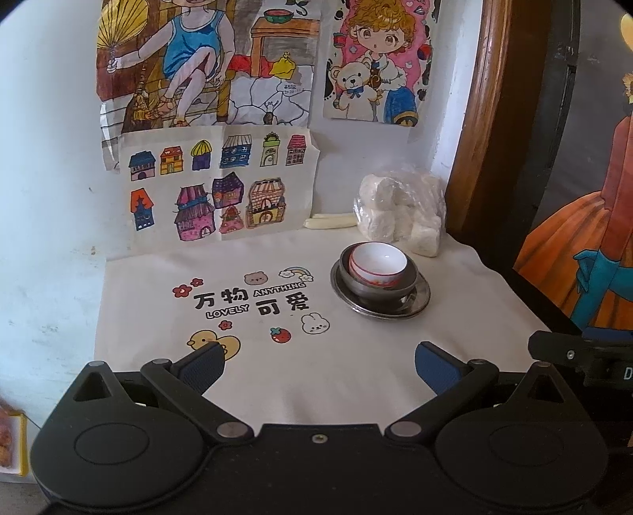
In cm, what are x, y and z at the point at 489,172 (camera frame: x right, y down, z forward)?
(41.4, -24.4, 60.2)

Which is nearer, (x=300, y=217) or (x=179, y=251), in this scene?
(x=179, y=251)

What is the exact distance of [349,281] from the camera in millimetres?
435

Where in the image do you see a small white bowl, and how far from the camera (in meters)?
[378,264], 0.448 meters

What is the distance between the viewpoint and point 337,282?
0.455 metres

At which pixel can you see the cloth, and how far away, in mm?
[356,376], 361 mm

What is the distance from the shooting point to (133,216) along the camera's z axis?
1.488 ft

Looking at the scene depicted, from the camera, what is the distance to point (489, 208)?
0.685 m

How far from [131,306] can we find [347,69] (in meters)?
0.567

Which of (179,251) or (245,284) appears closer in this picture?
(245,284)

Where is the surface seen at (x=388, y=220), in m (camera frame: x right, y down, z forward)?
(0.142, -0.107, 0.593)

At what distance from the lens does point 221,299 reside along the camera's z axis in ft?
1.457

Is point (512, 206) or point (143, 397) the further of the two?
point (512, 206)

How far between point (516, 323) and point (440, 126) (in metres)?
0.502

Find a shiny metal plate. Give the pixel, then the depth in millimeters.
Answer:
(380,307), 431 millimeters

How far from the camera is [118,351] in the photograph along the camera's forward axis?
33.1 cm

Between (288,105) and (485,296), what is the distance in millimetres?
515

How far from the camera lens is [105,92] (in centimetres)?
30.1

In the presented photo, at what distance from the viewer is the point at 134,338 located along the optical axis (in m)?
0.354

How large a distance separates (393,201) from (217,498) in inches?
23.24
